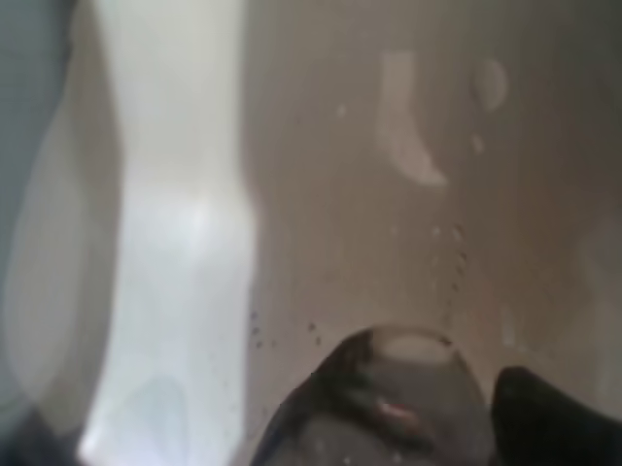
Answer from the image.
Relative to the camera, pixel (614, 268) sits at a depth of 7.5 inches.
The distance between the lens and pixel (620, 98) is 7.0 inches.
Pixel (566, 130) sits 7.4 inches from the camera.
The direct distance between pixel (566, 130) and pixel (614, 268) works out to 1.8 inches.
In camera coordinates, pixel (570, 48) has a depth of 7.1 inches.
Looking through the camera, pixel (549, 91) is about 7.3 inches away.
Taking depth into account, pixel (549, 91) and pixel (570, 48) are 0.5 inches apart.
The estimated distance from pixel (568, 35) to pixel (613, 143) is 1.4 inches.
